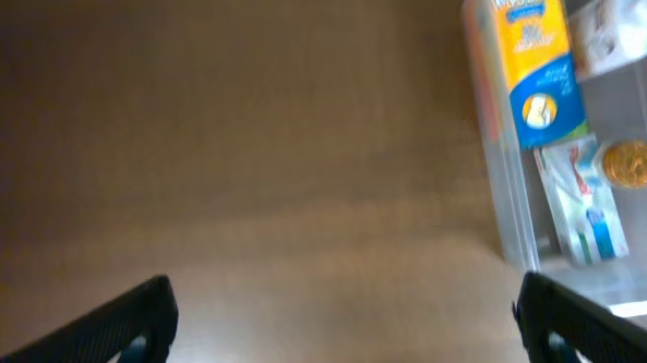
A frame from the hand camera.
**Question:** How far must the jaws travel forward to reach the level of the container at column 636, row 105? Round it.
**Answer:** 29 cm

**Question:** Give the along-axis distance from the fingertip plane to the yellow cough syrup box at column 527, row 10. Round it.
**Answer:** 25 cm

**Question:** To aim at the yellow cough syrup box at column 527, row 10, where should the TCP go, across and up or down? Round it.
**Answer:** Right by 15 cm / up by 6 cm

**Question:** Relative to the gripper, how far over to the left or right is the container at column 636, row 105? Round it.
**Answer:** Right by 30 cm

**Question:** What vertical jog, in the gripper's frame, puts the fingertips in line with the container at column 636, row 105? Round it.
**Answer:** Down by 3 cm

